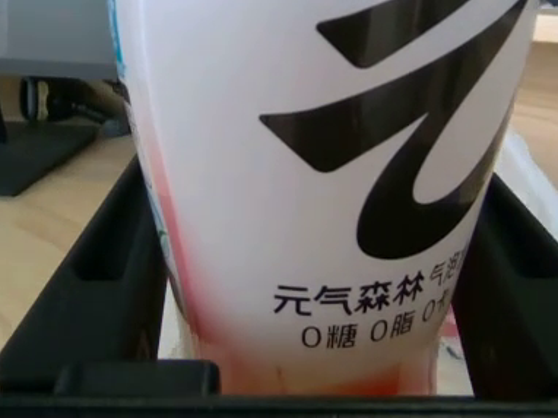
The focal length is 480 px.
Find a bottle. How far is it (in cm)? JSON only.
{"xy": [335, 111], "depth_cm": 6.0}
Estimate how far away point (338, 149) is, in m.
0.063
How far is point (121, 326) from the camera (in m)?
0.071
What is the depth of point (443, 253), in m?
0.078
